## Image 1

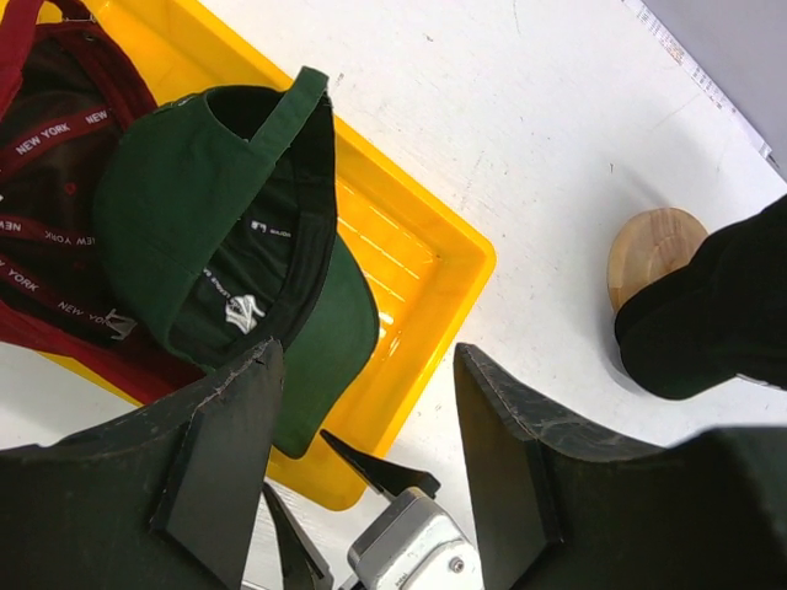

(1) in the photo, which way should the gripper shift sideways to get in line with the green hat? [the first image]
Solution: left
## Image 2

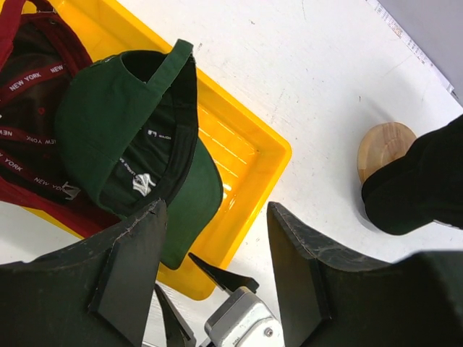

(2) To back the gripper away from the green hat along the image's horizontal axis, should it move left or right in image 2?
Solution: right
